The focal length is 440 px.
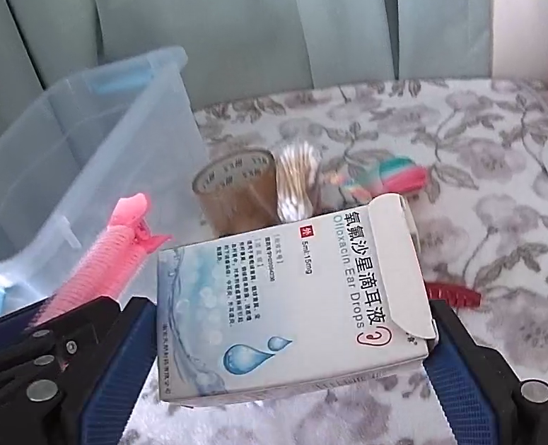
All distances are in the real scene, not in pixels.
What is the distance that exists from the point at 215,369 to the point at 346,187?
277 mm

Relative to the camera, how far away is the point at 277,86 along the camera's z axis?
1.865 feet

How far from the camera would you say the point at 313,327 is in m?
0.10

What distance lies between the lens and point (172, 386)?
10.4cm

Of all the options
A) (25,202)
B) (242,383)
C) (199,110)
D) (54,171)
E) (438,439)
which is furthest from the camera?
(199,110)

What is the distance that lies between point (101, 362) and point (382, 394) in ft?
0.79

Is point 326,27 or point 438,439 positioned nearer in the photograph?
point 438,439

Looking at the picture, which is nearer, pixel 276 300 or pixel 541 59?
pixel 276 300

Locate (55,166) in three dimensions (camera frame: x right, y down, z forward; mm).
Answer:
(-269, -64, 482)

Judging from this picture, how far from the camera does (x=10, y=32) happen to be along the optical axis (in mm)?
438

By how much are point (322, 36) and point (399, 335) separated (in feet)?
1.51

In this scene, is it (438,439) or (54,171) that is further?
(54,171)

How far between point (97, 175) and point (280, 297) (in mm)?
222

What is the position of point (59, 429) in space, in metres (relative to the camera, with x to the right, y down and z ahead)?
(-0.040, 0.039, 0.067)

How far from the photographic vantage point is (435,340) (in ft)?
0.31

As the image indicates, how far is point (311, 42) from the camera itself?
49.3 cm

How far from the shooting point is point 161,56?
0.42m

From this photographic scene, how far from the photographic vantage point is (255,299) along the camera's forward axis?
11.0 cm

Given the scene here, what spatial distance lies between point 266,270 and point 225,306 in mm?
14

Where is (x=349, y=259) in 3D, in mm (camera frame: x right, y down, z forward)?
(19, 10, 109)

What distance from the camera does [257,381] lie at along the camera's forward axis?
0.10 m

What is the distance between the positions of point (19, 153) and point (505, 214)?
50.1cm

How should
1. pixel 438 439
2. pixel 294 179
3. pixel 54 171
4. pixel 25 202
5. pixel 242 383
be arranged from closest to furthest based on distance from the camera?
pixel 242 383
pixel 438 439
pixel 294 179
pixel 25 202
pixel 54 171
